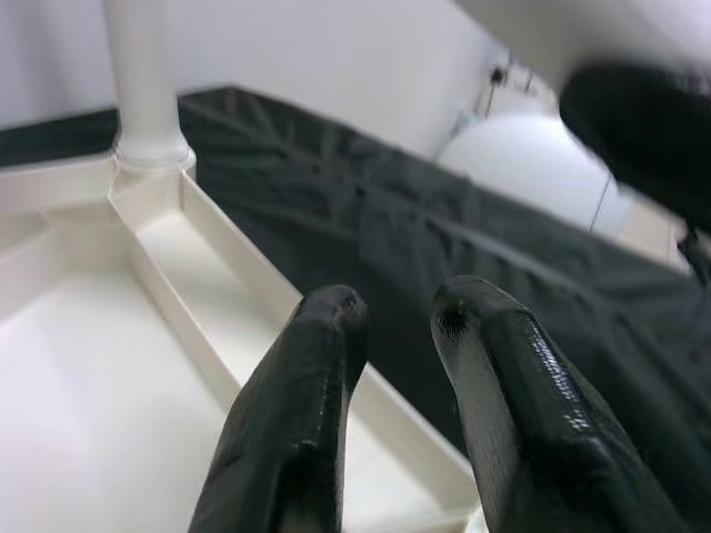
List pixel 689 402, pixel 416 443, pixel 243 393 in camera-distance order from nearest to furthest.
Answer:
1. pixel 243 393
2. pixel 416 443
3. pixel 689 402

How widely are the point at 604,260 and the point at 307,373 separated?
41.7 cm

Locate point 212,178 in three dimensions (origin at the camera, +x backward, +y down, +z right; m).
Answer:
(-0.410, -0.080, -0.134)

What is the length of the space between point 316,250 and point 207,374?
14.3 centimetres

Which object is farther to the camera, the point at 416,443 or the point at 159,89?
the point at 159,89

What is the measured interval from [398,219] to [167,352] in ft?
0.755

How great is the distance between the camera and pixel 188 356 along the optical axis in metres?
0.234

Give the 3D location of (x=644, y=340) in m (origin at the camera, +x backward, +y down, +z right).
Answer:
(-0.326, 0.055, 0.208)

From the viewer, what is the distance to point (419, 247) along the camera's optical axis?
1.218ft

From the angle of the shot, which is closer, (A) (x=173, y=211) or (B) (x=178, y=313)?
(B) (x=178, y=313)

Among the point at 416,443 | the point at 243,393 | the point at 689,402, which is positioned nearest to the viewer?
the point at 243,393

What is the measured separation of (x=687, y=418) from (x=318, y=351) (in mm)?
299

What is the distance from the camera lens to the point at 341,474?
6.7cm

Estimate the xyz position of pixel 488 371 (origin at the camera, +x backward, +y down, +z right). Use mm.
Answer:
(-68, 16, 19)

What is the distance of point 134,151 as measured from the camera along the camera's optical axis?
1.108 ft

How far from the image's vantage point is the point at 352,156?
0.497m

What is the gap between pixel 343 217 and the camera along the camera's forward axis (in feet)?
1.279

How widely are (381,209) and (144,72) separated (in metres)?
0.214

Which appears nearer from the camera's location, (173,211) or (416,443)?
(416,443)

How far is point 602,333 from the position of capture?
324 mm

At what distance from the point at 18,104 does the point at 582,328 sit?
1.644 ft

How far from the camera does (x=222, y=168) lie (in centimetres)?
42.9

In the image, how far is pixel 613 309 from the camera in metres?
0.351
